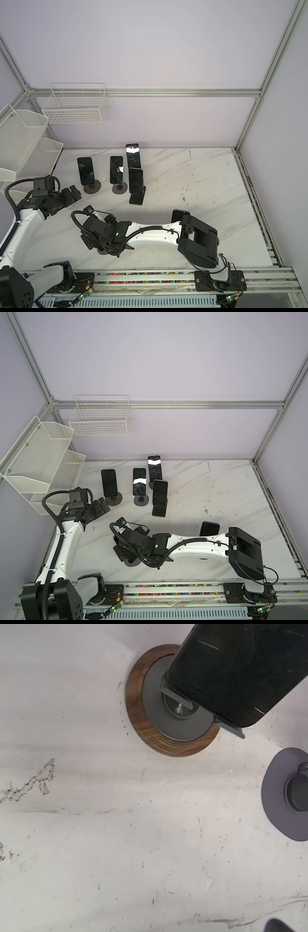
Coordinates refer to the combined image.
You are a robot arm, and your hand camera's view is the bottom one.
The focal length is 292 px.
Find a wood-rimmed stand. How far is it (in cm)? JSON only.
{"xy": [139, 713], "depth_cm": 24.2}
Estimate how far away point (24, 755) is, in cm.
22.1
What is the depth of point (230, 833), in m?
0.267
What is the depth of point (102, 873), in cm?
23.0
